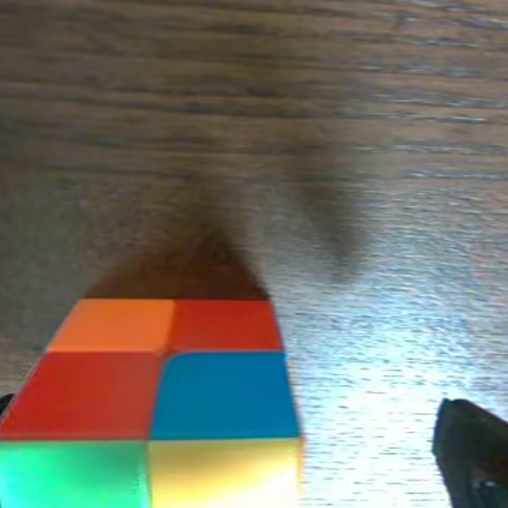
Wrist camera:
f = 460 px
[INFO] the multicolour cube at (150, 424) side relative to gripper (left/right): Left
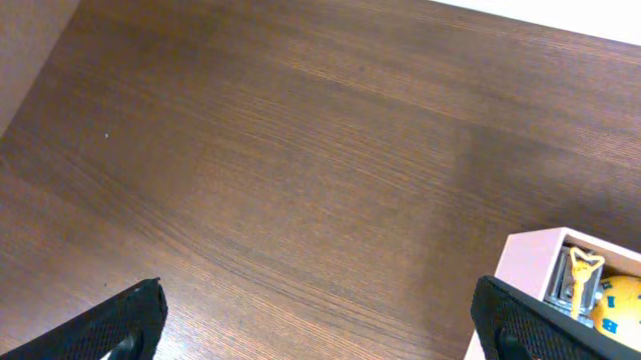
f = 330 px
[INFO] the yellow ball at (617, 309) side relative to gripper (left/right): Right
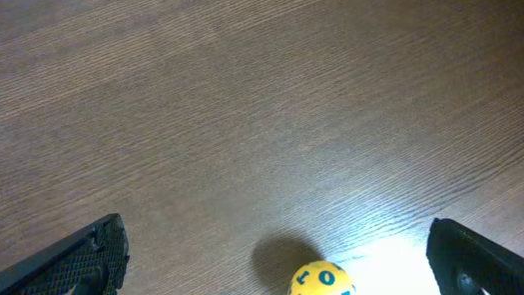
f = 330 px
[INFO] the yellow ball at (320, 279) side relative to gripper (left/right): Right
